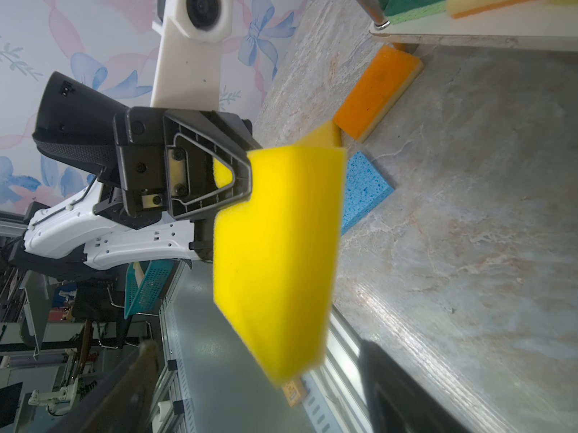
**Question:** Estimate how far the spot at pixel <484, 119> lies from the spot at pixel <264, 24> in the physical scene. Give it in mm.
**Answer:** 538 mm

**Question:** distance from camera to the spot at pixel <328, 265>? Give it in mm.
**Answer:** 95 mm

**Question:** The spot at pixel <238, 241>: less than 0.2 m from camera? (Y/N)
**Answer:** Y

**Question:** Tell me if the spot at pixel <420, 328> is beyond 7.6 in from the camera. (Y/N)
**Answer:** Y

